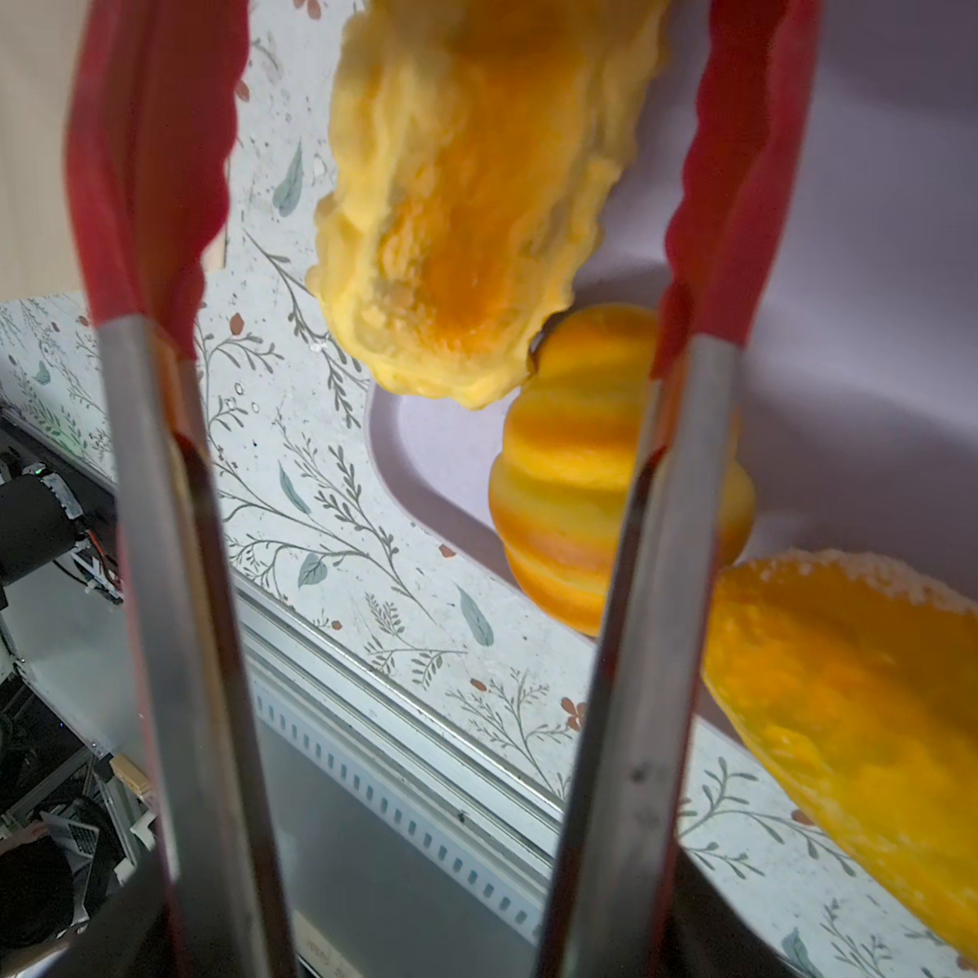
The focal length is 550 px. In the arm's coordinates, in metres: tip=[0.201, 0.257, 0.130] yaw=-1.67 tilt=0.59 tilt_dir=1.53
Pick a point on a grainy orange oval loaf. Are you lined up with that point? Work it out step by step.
Grainy orange oval loaf: pixel (914, 763)
Spot straight below the gripper: (552, 578)
Gap right in the image ≈ 0.076 m
Gap up in the image ≈ -0.006 m
Image right, in the arm's axes = (cos(yaw), sin(yaw)) = (cos(-1.67), sin(-1.67)) = (-0.099, -0.995)
Image up, in the arm's axes = (-sin(yaw), cos(yaw)) = (0.995, -0.099)
Move = gap right × image right + gap up × image up = 0.076 × (-0.099, -0.995) + (-0.006) × (0.995, -0.099) = (-0.013, -0.075) m
Goal = tip + move = (0.201, 0.257) + (-0.013, -0.075) = (0.188, 0.182) m
Distance to move = √((-0.013)² + (-0.075)²) = 0.076 m
Lined up (within 0.02 m)? 0.076 ≥ 0.02, so no
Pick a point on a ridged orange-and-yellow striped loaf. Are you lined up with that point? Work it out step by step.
Ridged orange-and-yellow striped loaf: pixel (573, 474)
Spot straight below the gripper: (552, 578)
Gap right in the image ≈ 0.000 m
Gap up in the image ≈ 0.026 m
Image right, in the arm's axes = (cos(yaw), sin(yaw)) = (cos(-1.67), sin(-1.67)) = (-0.099, -0.995)
Image up, in the arm's axes = (-sin(yaw), cos(yaw)) = (0.995, -0.099)
Move = gap right × image right + gap up × image up = 0.000 × (-0.099, -0.995) + 0.026 × (0.995, -0.099) = (0.026, -0.003) m
Goal = tip + move = (0.201, 0.257) + (0.026, -0.003) = (0.227, 0.254) m
Distance to move = √(0.026² + (-0.003)²) = 0.026 m
Lined up (within 0.02 m)? 0.026 ≥ 0.02, so no
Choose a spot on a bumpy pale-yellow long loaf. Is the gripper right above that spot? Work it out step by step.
Bumpy pale-yellow long loaf: pixel (463, 194)
Spot straight below the gripper: (552, 578)
Gap right in the image ≈ -0.031 m
Gap up in the image ≈ 0.083 m
Image right, in the arm's axes = (cos(yaw), sin(yaw)) = (cos(-1.67), sin(-1.67)) = (-0.099, -0.995)
Image up, in the arm's axes = (-sin(yaw), cos(yaw)) = (0.995, -0.099)
Move = gap right × image right + gap up × image up = -0.031 × (-0.099, -0.995) + 0.083 × (0.995, -0.099) = (0.086, 0.023) m
Goal = tip + move = (0.201, 0.257) + (0.086, 0.023) = (0.287, 0.280) m
Distance to move = √(0.086² + 0.023²) = 0.089 m
Lined up (within 0.02 m)? 0.089 ≥ 0.02, so no
